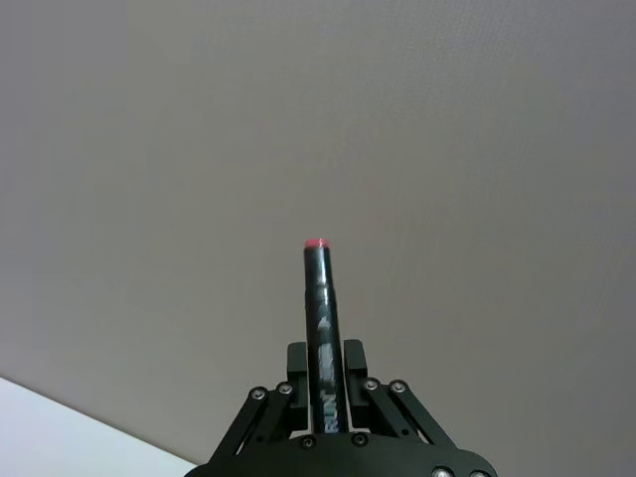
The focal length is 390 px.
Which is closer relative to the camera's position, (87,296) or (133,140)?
(133,140)

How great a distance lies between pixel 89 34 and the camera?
0.253m

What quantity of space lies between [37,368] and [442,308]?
0.320 meters

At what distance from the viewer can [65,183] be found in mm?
278

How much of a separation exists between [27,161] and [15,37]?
0.083m

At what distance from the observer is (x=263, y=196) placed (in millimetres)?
243

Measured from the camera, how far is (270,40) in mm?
225

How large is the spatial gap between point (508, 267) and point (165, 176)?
0.713 ft

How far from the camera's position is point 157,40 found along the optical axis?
0.242 m

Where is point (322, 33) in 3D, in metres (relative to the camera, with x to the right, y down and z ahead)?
(0.004, -0.115, 0.218)

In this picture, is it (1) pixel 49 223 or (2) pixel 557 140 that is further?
(1) pixel 49 223

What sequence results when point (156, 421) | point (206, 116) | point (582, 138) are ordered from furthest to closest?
1. point (156, 421)
2. point (206, 116)
3. point (582, 138)

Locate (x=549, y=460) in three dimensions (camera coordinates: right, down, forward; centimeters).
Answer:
(13.5, 12.9, 22.5)

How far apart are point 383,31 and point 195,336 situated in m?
0.227

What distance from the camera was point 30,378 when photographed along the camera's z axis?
1.045 feet

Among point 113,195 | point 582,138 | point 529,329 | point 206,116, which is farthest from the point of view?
point 113,195

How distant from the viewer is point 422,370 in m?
0.236

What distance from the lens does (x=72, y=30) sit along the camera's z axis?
25.5 centimetres

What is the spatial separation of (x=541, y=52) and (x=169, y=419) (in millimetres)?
334

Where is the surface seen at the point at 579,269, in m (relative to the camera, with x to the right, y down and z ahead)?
(0.139, 0.016, 0.204)

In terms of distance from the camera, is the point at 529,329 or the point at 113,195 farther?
the point at 113,195

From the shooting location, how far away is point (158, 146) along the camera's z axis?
10.05 inches

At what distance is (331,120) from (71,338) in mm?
259
